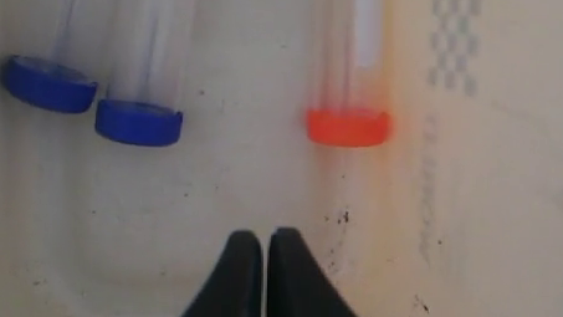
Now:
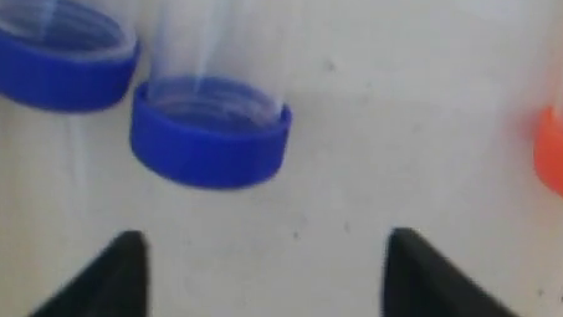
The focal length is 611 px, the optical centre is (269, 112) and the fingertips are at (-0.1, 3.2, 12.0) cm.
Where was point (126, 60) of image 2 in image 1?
[91, 86]
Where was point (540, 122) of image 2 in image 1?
[307, 114]
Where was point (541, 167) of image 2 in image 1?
[310, 132]
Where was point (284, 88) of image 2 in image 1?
[179, 101]
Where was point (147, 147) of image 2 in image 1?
[107, 123]
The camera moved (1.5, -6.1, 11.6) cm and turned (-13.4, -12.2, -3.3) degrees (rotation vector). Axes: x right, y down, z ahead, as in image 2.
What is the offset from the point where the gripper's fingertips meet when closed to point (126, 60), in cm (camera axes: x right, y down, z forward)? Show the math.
Same point in image 1: (91, 86)
Lens distortion: small
Without the rotation = (91, 86) rotated by (13.4, 12.2, 3.3) degrees = (228, -65)
Disparity in y = -65 - 60 = -125 px
Pixels from centre = -65 - 112 = -177 px
Depth = (focal length * move down - pixels from centre * move ahead) / disparity = (611 * (-6.1) - (-177) * 11.6) / (-125) = (-3727.1 - (-2053.2)) / (-125) = -1673.9 / (-125) = 13.4 cm
Right of the camera = (x - centre x) * depth / focal length = (126 - 269) * 13.4 / 611 = -3.1 cm
Down from the camera = (y - centre y) * depth / focal length = (60 - 112) * 13.4 / 611 = -1.1 cm
Offset = (right, down, depth) - fingertips = (-3.1, -1.1, 13.4) - (-0.1, 3.2, 12.0) = (-3.0, -4.3, 1.4) cm
Would the fingertips close on that exact spot? no
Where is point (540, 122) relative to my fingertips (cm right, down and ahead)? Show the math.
Same point in image 1: (307, 114)
Lens distortion: small
Without the rotation = (307, 114) rotated by (13.4, 12.2, 3.3) degrees = (449, -28)
Disparity in y = -28 - 122 = -150 px
Pixels from centre = -28 - 112 = -140 px
Depth = (focal length * move down - pixels from centre * move ahead) / disparity = (611 * (-6.1) - (-140) * 11.6) / (-150) = (-3727.1 - (-1624)) / (-150) = -2103.1 / (-150) = 14.0 cm
Right of the camera = (x - centre x) * depth / focal length = (540 - 269) * 14.0 / 611 = 6.2 cm
Down from the camera = (y - centre y) * depth / focal length = (122 - 112) * 14.0 / 611 = 0.2 cm
Offset = (right, down, depth) - fingertips = (6.2, 0.2, 14.0) - (-0.1, 3.2, 12.0) = (6.3, -3.0, 2.0) cm
Would the fingertips close on that exact spot? no
